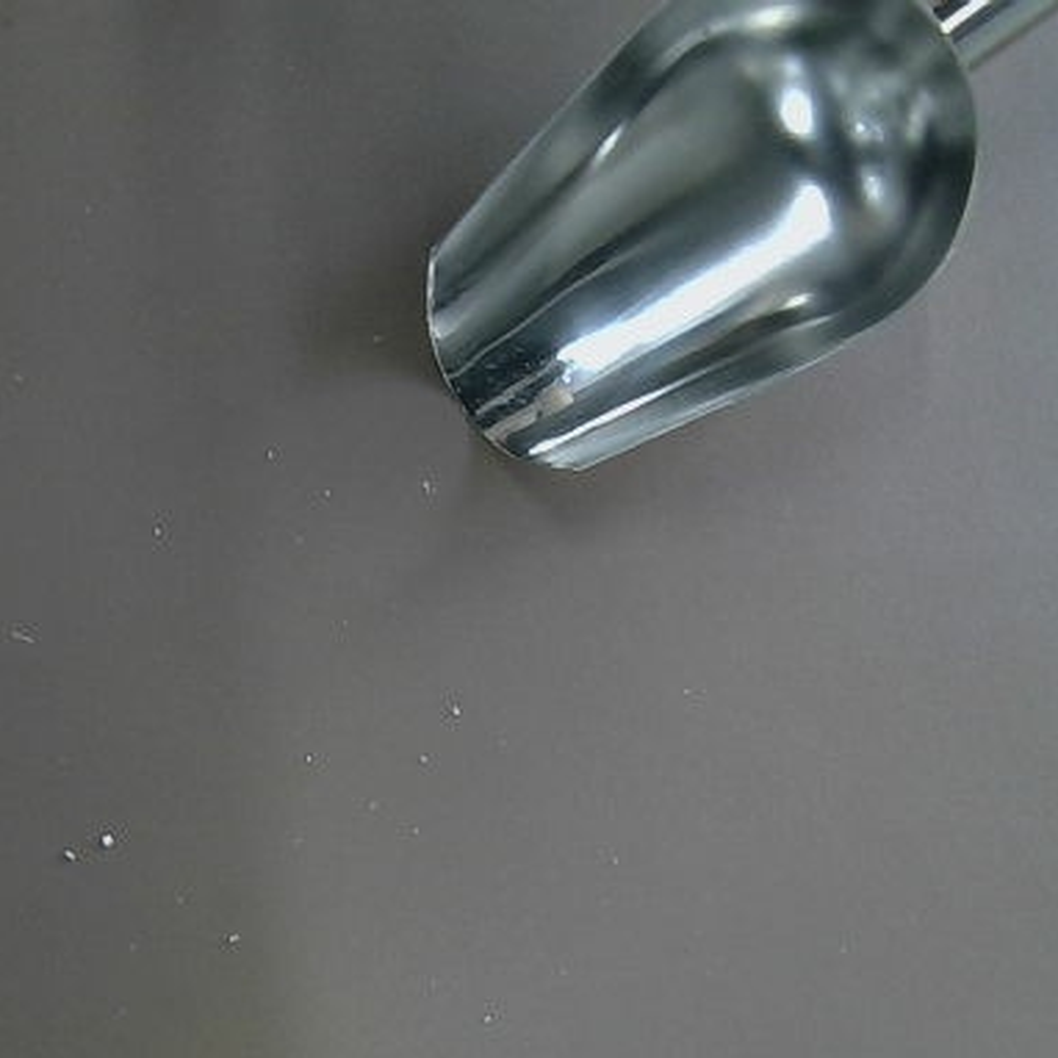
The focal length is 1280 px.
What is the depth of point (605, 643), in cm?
36.2
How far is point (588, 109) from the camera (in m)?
0.327
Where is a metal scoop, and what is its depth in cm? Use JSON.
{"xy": [749, 186], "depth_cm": 33.1}
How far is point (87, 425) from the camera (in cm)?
35.6
